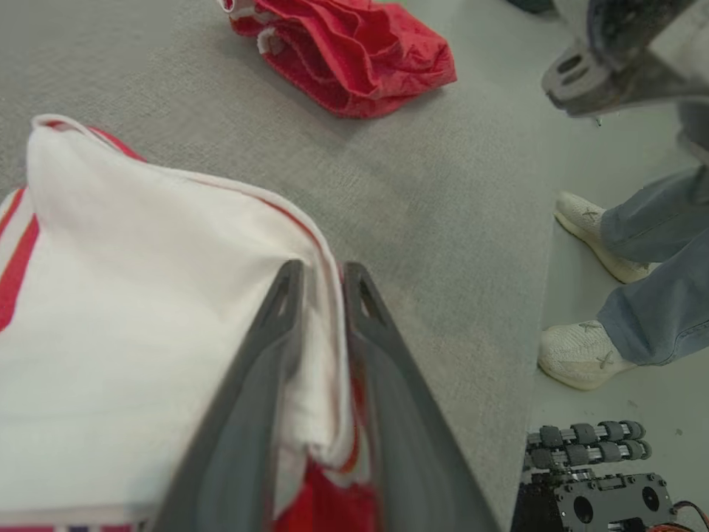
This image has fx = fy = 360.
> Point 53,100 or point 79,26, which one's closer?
point 53,100
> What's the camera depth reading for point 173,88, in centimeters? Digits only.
18.7
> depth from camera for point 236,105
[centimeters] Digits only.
20.4
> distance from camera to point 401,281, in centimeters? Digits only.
19.4
